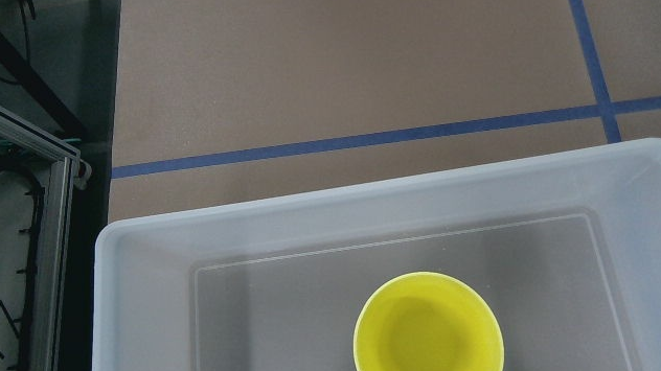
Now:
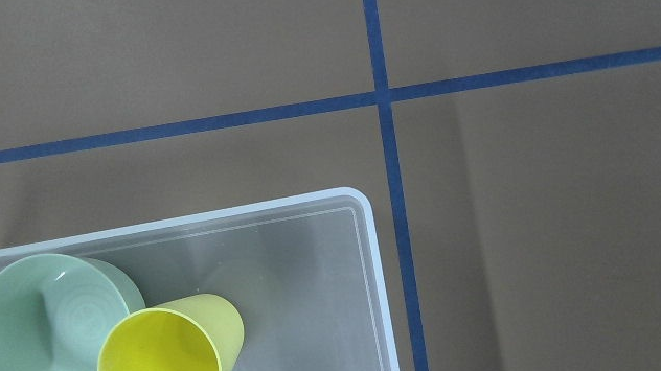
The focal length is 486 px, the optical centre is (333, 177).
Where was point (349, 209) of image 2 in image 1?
[583, 216]
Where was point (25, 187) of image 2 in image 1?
[236, 189]
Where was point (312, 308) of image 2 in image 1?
[548, 322]
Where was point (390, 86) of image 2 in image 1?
[612, 100]
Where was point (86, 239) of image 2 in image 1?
[368, 192]
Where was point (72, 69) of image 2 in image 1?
[294, 84]
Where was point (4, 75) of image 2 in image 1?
[227, 89]
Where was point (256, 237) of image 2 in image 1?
[481, 243]
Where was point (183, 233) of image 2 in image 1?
[402, 236]
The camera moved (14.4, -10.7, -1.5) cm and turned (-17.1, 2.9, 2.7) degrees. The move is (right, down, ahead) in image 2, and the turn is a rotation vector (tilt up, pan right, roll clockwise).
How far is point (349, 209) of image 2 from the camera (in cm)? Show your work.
Same point in image 1: (583, 216)
Lens distortion: small
With the camera's turn undone = (583, 216) rotated by (17.1, -2.9, -2.7) degrees = (556, 59)
Parallax in x = 556 - 349 = 207 px
Pixels from centre = 556 - 333 = 223 px
Depth = (focal length * move right - pixels from centre * move ahead) / parallax = (486 * 14.4 - 223 * (-1.5)) / 207 = (6998.4 - (-334.5)) / 207 = 7332.9 / 207 = 35.4 cm
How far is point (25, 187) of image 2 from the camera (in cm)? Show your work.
Same point in image 1: (236, 189)
Lens distortion: small
With the camera's turn undone = (236, 189) rotated by (17.1, -2.9, -2.7) degrees = (203, 45)
Parallax in x = 203 - 25 = 178 px
Pixels from centre = 203 - 333 = -130 px
Depth = (focal length * move right - pixels from centre * move ahead) / parallax = (486 * 14.4 - (-130) * (-1.5)) / 178 = (6998.4 - 195) / 178 = 6803.4 / 178 = 38.2 cm
